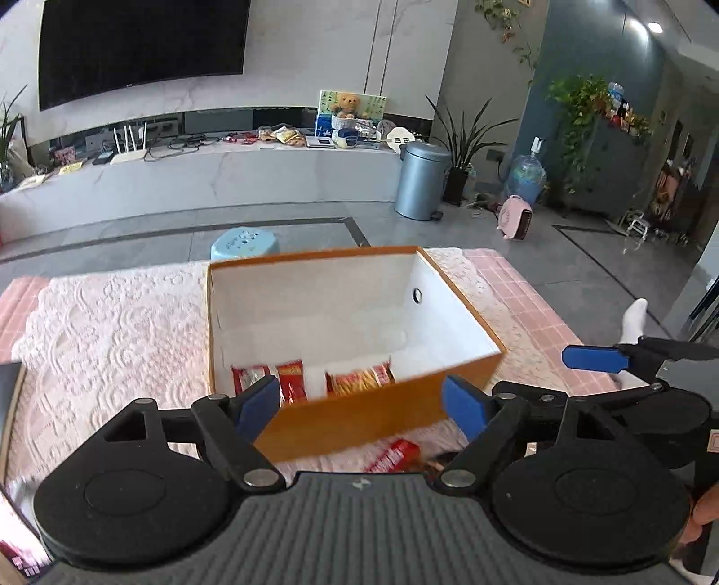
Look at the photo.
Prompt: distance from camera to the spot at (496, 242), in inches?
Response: approx. 67.3 in

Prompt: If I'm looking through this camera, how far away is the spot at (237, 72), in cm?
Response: approx. 125.0 cm

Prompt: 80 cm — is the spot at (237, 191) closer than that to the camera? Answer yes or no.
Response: no

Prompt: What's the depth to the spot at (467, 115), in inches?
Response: approx. 73.6 in

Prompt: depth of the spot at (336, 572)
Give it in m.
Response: approx. 0.041 m

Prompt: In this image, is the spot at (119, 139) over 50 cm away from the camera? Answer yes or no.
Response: yes

